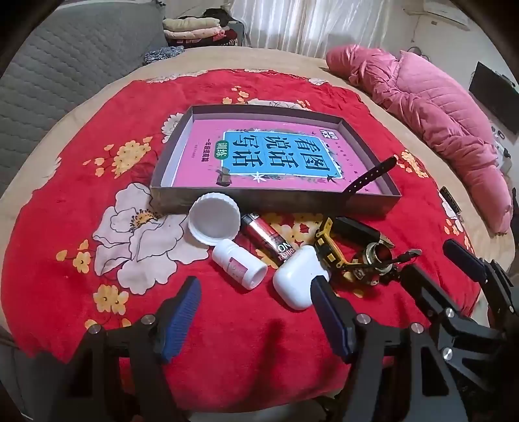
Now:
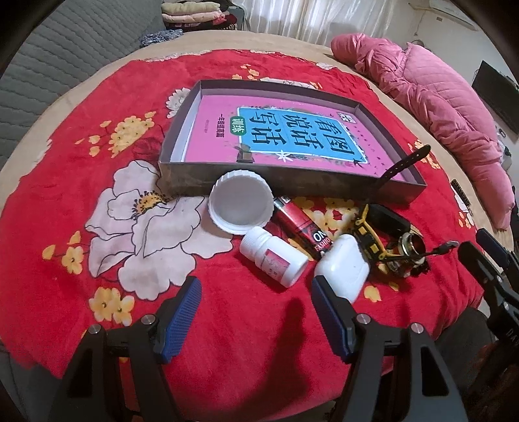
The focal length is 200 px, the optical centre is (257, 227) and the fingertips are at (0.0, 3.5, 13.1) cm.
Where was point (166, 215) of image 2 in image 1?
[156, 229]
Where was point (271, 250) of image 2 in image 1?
[234, 258]
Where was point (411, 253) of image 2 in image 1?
[375, 261]
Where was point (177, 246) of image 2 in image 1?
[164, 254]
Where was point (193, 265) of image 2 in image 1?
[175, 269]
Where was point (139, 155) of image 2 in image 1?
[136, 178]
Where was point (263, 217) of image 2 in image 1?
[232, 231]
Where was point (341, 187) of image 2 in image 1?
[310, 202]
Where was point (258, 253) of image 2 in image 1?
[224, 260]
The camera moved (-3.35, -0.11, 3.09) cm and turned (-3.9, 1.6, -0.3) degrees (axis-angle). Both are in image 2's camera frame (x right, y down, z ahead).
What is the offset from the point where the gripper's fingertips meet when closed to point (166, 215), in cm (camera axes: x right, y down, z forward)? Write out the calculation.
Same point in image 1: (156, 229)
Lens distortion: too large to triangulate
Estimated depth ≈ 15.2 cm
Right of the camera ≈ -7.5 cm
Down from the camera ≈ -1.0 cm
From the fingertips = (right, down, depth) - fingertips = (-7.5, -1.0, 15.2) - (0.0, 3.5, 13.1) = (-7.5, -4.5, 2.1) cm
Is that point where the fingertips would close? no
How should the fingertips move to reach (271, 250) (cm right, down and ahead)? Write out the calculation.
Same point in image 1: (234, 258)
Lens distortion: small
Corrected for the turn = (234, 258) rotated by (3.9, -1.6, 0.3) degrees = (228, 244)
Disparity in x = 228 - 271 = -43 px
Pixels from centre = 228 - 257 = -29 px
Depth = (focal length * move right - pixels from centre * move ahead) / disparity = (200 * (-3.35) - (-29) * 3.09) / (-43) = (-670 - (-89.61)) / (-43) = -580.39 / (-43) = 13.5 cm
Right of the camera = (x - centre x) * depth / focal length = (271 - 257) * 13.5 / 200 = 0.9 cm
Down from the camera = (y - centre y) * depth / focal length = (250 - 227) * 13.5 / 200 = 1.6 cm
From the fingertips = (right, down, depth) - fingertips = (0.9, 1.6, 13.5) - (0.0, 3.5, 13.1) = (0.9, -1.9, 0.4) cm
Is that point where the fingertips would close? maybe
